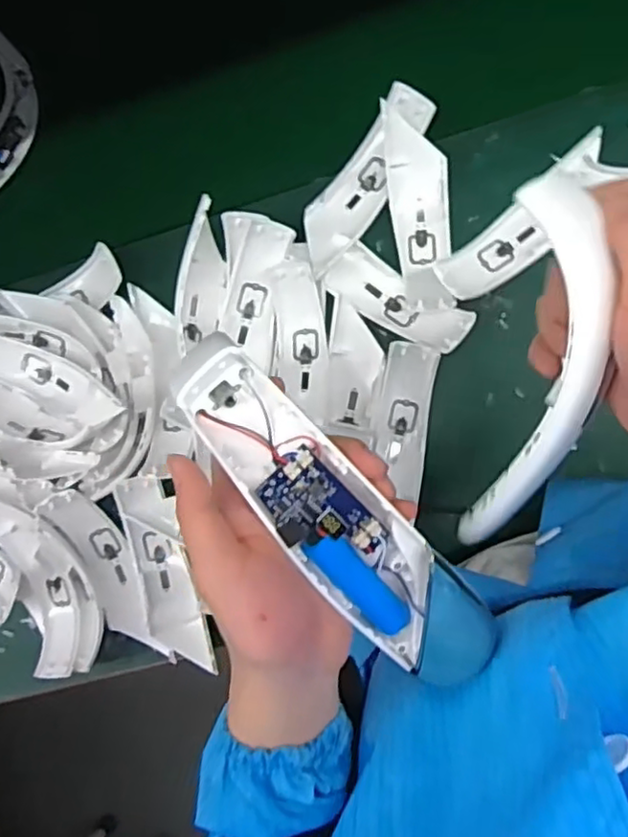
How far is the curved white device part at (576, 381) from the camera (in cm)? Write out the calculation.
Endpoints: (555, 167), (491, 536)
True size ≈ 17.2 cm
Size in the image = √((555 - 491)² + (536 - 167)²) = 375 px
Focal length ≈ 650 px
Depth = focal length × true size / size in the image = 650 × 17.2 / 375 = 29.8 cm
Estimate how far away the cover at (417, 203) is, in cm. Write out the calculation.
Endpoints: (395, 106), (411, 304)
True size ≈ 17.4 cm
Size in the image = √((411 - 395)² + (304 - 106)²) = 199 px
Depth = focal length × true size / size in the image = 650 × 17.4 / 199 = 56.8 cm
